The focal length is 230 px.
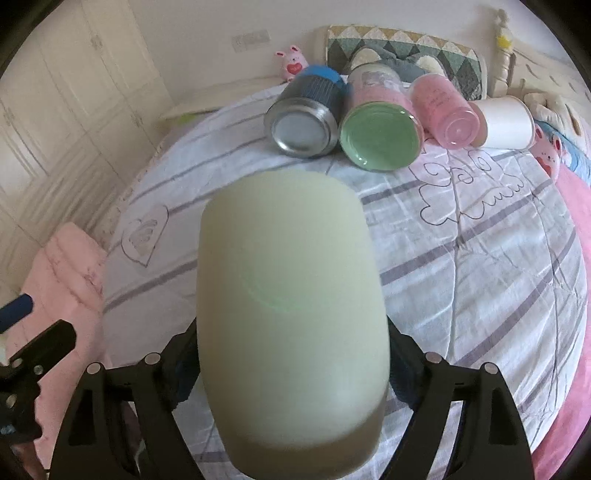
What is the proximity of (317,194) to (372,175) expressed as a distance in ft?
0.39

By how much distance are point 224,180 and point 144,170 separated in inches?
52.94

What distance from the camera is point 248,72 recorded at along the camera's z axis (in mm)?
1091

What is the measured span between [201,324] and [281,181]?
55 millimetres

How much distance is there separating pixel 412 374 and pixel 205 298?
76mm

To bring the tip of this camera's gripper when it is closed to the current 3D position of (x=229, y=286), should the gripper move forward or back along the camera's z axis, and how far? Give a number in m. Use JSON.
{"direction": "back", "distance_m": 0.063}

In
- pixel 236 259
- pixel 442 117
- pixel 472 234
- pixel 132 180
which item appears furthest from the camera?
pixel 132 180

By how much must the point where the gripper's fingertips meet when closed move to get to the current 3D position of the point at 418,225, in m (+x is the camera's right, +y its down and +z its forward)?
(0.086, -0.055, 0.009)

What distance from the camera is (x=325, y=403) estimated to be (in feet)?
0.17

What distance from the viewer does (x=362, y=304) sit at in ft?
0.22

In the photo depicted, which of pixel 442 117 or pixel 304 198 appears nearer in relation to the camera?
pixel 304 198

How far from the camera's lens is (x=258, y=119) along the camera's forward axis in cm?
25.4

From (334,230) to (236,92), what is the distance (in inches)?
53.81

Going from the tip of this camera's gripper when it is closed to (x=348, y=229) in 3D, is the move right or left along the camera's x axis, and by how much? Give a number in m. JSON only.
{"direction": "right", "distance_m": 0.018}

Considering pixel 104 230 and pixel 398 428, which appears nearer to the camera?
pixel 398 428

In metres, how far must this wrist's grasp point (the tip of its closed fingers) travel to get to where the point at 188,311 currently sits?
0.07

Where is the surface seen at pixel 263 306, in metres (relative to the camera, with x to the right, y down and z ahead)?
(-0.008, 0.015, 0.062)

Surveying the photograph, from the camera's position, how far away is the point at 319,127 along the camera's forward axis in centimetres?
16.1

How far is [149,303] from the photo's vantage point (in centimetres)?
14.4

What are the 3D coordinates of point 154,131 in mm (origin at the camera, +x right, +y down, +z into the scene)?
(-1136, -1015, 1453)

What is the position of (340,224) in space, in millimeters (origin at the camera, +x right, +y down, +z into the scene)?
(16, -9, 74)

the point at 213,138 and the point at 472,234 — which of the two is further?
the point at 213,138

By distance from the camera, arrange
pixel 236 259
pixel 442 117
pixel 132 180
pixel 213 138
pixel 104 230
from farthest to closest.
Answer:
pixel 132 180 → pixel 104 230 → pixel 213 138 → pixel 442 117 → pixel 236 259

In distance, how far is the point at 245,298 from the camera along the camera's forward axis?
0.06 m

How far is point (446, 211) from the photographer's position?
0.14 m

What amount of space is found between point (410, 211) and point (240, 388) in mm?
150

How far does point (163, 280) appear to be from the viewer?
152 millimetres
